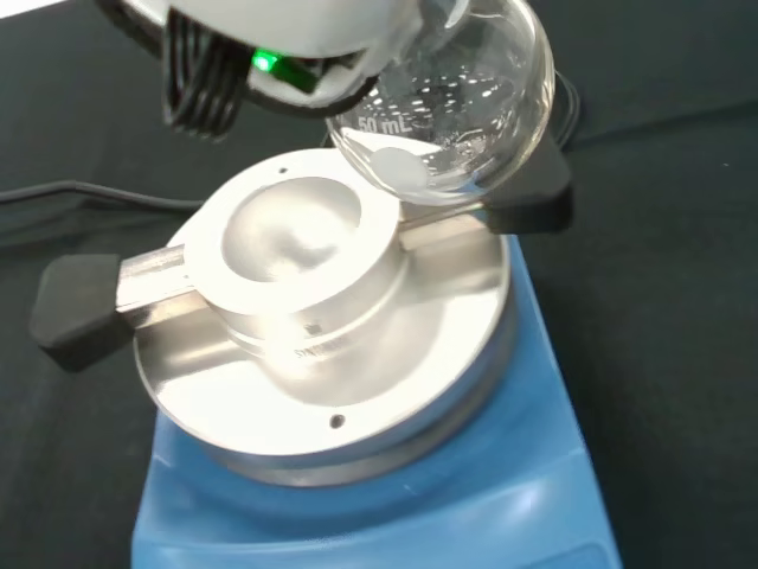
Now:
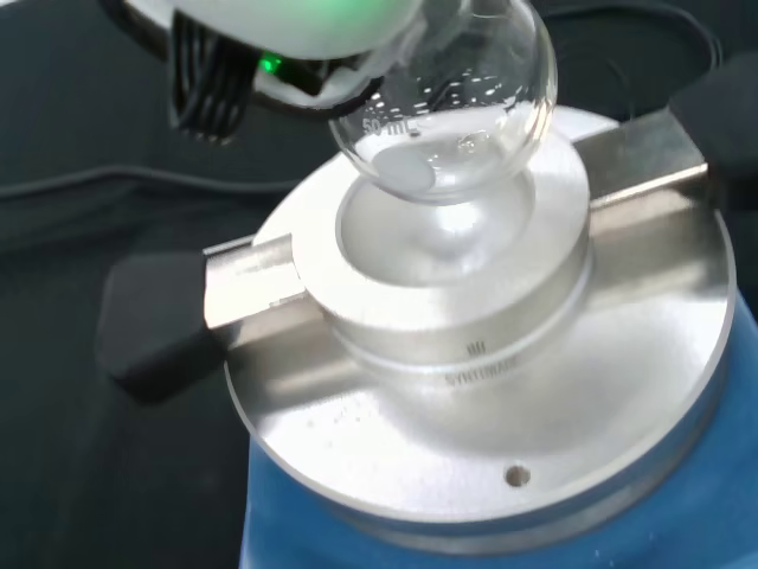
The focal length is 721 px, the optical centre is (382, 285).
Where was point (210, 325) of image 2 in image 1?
[120, 309]
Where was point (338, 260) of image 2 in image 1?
[219, 260]
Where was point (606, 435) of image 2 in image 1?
[404, 392]
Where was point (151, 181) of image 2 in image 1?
[98, 196]
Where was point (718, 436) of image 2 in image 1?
[502, 401]
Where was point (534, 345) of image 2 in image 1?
[361, 328]
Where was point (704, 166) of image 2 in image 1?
[480, 203]
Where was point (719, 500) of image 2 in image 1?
[495, 446]
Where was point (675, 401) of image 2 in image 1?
[454, 368]
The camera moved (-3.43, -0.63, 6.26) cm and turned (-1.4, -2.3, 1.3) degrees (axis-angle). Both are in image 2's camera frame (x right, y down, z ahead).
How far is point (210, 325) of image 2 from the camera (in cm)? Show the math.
Same point in image 1: (120, 309)
Lens distortion: small
With the camera's turn undone = (120, 309) rotated by (1.4, 2.3, -1.3) degrees = (153, 297)
Shift in x = 153 - 210 = -57 px
Pixels from centre = 153 - 382 = -229 px
Depth = (focal length * move right - pixels from centre * move ahead) / shift = (721 * (-3.43) - (-229) * 6.26) / (-57) = (-2473.03 - (-1433.54)) / (-57) = -1039.49 / (-57) = 18.2 cm
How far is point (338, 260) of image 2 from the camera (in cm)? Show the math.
Same point in image 1: (219, 260)
Lens distortion: small
With the camera's turn undone = (219, 260) rotated by (1.4, 2.3, -1.3) degrees = (248, 246)
Shift in x = 248 - 338 = -90 px
Pixels from centre = 248 - 382 = -134 px
Depth = (focal length * move right - pixels from centre * move ahead) / shift = (721 * (-3.43) - (-134) * 6.26) / (-90) = (-2473.03 - (-838.84)) / (-90) = -1634.19 / (-90) = 18.2 cm
